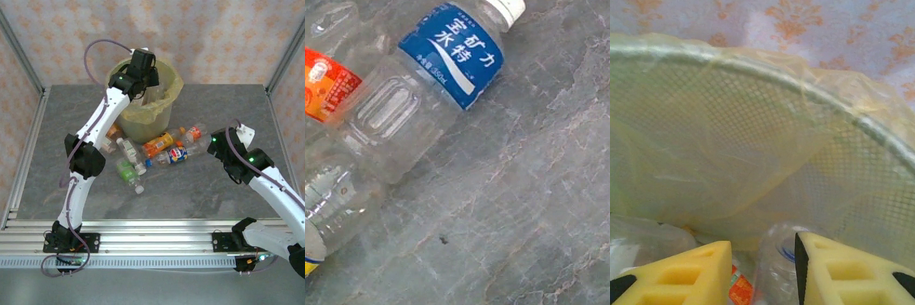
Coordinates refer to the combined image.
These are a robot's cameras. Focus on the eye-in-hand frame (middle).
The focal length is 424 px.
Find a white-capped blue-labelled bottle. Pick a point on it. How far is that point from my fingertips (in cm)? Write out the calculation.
Where the fingertips would meet: at (506, 269), depth ≈ 9.3 cm
White-capped blue-labelled bottle: at (438, 65), depth ≈ 27.3 cm
Forward = object depth − fingertip depth = 27.3 − 9.3 = 18.0 cm
Right of the fingertips ≈ -4.3 cm
Down from the fingertips ≈ -6.4 cm
Total distance = √(forward² + right² + down²) = √(18.0² + (-4.3)² + (-6.4)²) = 19.6 cm
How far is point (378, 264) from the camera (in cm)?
29.5
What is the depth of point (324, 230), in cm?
26.4
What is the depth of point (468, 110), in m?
0.325
